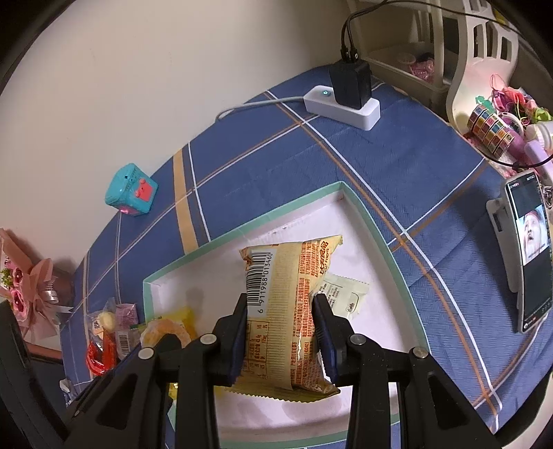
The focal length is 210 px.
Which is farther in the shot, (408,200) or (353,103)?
(353,103)

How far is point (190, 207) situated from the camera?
1.007 feet

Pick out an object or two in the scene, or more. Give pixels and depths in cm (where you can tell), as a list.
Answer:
- barcode (260, 283): 10.8 cm
- power strip (340, 107): 24.7 cm
- phone (528, 255)

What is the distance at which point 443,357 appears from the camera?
0.135 m

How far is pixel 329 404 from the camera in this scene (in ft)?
0.517

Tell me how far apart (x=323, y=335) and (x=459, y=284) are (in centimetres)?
17.5

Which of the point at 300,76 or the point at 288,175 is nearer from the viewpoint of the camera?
the point at 288,175

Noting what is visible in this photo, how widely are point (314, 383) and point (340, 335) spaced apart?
0.032 m

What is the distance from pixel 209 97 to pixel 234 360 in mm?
448

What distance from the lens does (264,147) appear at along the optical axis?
300 mm

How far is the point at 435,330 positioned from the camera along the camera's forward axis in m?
0.149

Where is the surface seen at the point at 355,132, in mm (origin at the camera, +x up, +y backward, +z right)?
(156, -257, 106)

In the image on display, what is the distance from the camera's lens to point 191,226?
292 mm

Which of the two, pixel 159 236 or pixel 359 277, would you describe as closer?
pixel 359 277

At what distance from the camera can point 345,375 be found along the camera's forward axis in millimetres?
63

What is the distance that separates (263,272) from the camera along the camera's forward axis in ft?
0.364

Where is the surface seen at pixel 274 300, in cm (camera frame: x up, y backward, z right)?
(-2.8, -10.1, -0.3)

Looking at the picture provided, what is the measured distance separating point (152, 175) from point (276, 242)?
0.372m
